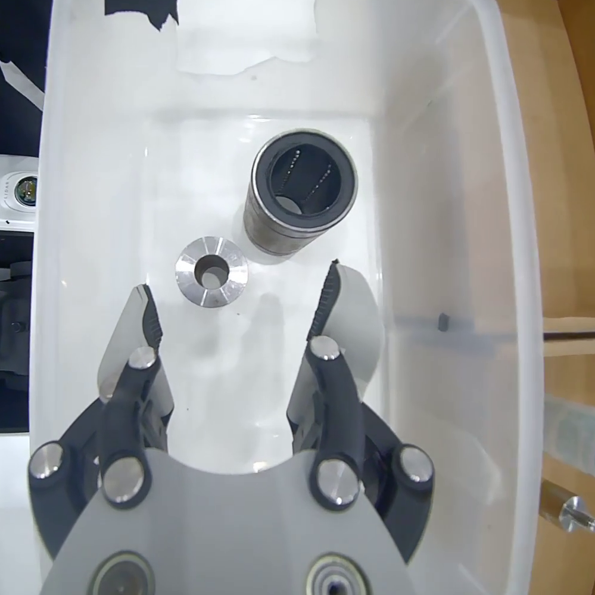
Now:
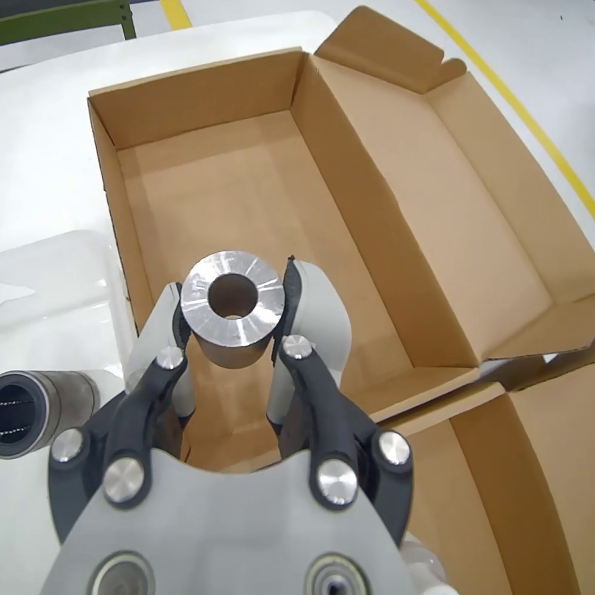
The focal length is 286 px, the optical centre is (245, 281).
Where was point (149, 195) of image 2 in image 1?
hidden
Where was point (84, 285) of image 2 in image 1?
[351, 81]
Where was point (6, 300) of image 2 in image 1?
[274, 57]
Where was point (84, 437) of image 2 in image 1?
on the gripper
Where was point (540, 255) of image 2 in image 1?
out of view
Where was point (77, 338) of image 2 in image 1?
hidden
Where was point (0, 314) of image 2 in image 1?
[238, 83]
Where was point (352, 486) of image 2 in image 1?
on the gripper
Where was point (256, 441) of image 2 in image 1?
hidden
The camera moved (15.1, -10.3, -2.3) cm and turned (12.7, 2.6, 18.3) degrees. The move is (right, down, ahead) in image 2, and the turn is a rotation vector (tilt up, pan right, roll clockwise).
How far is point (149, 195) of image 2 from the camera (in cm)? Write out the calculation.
Match in image 1: hidden, so can't triangulate
Estimated depth ≈ 28.6 cm
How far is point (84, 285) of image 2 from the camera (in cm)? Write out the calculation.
Match in image 1: (351, 81)
Lens distortion: too large to triangulate
Estimated depth ≈ 22.6 cm
